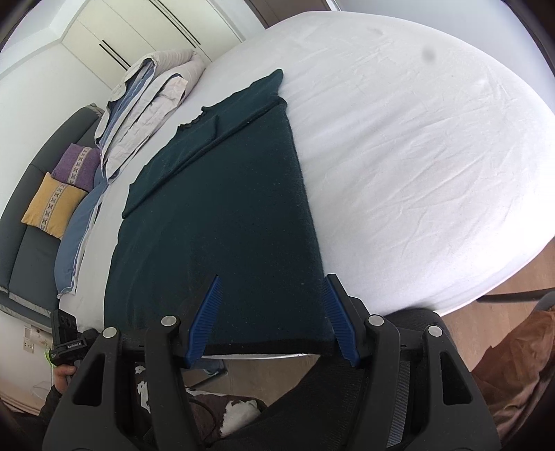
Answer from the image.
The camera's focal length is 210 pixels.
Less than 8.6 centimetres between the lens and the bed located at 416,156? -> no
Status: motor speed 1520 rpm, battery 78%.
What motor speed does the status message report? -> The reported motor speed is 1520 rpm.
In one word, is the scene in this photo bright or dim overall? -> Bright
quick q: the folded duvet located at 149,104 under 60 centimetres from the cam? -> no
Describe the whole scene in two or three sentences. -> A dark piece of cloth is spread out on a bed with a white sheet, seen from above through a wide-angle camera. Cushions and a bundled cover lie along the left side of the bed, and pale cabinet doors are visible at the top. Black gripper fingers reach in from the bottom, and a hand with another device is at the left edge.
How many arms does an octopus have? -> An octopus has eight arms.
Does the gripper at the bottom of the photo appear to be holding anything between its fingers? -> No, its fingers are spread apart and don't appear to be gripping anything.
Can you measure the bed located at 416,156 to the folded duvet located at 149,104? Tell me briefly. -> About 106 centimetres.
